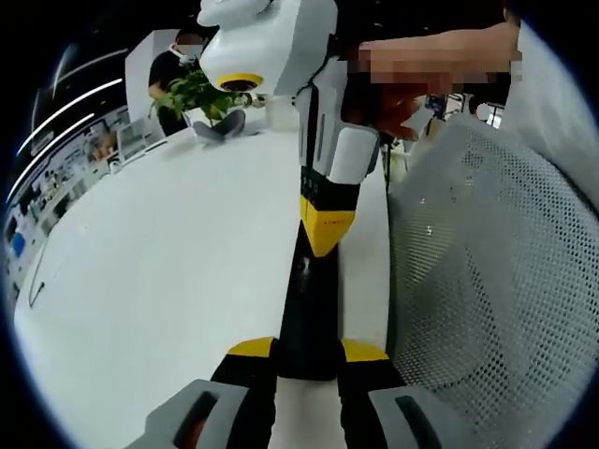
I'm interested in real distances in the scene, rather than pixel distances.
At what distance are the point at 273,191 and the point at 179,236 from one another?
0.466 ft

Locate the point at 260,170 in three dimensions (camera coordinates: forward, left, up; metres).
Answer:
(0.322, 0.085, 0.122)

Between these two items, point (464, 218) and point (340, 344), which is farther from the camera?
point (464, 218)

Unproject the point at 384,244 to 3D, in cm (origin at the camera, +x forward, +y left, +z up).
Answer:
(19.1, -7.6, -0.4)

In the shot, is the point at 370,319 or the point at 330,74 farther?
the point at 370,319

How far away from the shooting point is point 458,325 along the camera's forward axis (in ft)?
0.332

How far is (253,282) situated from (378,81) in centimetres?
17.1

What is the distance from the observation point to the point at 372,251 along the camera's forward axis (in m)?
0.186

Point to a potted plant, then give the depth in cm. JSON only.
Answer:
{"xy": [201, 94], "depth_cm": 41.2}

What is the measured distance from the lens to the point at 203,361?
0.108 m

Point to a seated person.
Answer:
(173,70)

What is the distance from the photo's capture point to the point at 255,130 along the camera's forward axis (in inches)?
22.50

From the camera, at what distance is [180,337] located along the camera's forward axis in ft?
0.391

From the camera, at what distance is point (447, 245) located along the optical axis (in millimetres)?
141

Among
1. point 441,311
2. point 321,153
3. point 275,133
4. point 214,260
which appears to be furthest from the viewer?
point 275,133

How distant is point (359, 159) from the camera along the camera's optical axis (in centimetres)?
9.2

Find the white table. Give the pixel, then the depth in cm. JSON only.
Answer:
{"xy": [159, 271], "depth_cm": 16.4}

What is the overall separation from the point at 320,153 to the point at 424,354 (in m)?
0.155

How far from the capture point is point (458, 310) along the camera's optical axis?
0.107 meters

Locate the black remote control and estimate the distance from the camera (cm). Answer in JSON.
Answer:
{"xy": [307, 318], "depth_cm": 12.9}

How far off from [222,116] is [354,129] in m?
0.636
